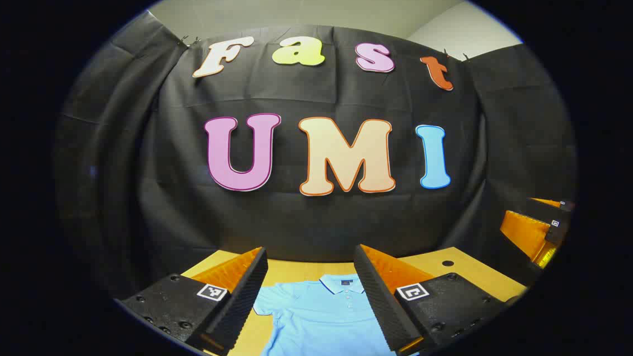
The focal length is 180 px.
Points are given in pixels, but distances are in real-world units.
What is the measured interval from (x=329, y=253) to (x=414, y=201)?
0.391m

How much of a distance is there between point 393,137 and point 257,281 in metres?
0.650

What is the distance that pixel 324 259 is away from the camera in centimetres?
61.2

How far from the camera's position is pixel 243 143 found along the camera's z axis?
0.599 m

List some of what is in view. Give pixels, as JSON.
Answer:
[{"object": "flat shirt", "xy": [321, 325]}]

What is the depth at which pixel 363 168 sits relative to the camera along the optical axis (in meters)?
0.599

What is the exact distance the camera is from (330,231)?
602 mm

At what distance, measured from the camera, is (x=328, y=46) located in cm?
64.2

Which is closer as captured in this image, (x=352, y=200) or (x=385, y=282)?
(x=385, y=282)

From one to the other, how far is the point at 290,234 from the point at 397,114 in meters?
0.659

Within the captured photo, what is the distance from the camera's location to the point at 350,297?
1.280 ft

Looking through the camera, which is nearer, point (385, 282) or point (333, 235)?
point (385, 282)

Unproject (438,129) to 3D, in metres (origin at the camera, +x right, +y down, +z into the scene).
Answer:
(0.519, -0.226, 0.596)

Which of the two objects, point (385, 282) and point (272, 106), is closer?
point (385, 282)

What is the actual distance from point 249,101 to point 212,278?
711 millimetres

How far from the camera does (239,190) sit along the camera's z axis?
0.588m

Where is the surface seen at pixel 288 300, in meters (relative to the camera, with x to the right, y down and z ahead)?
(-0.076, 0.390, 0.379)

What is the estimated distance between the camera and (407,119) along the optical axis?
23.93 inches
